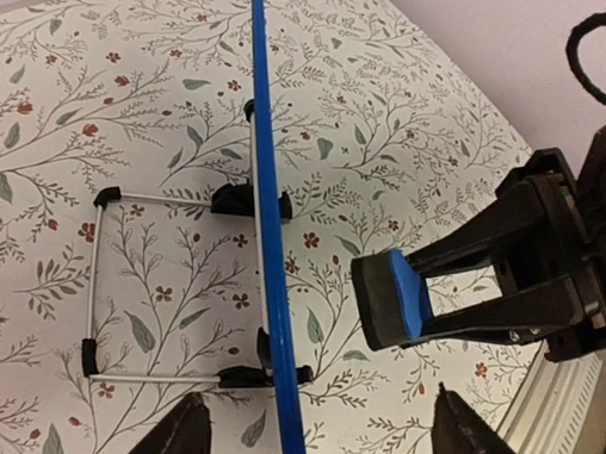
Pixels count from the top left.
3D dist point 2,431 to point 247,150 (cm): 32.9
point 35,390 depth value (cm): 22.4
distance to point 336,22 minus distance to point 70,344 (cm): 35.4
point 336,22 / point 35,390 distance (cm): 63.5
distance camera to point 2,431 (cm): 20.0
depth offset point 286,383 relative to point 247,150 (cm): -30.6
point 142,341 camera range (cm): 27.5
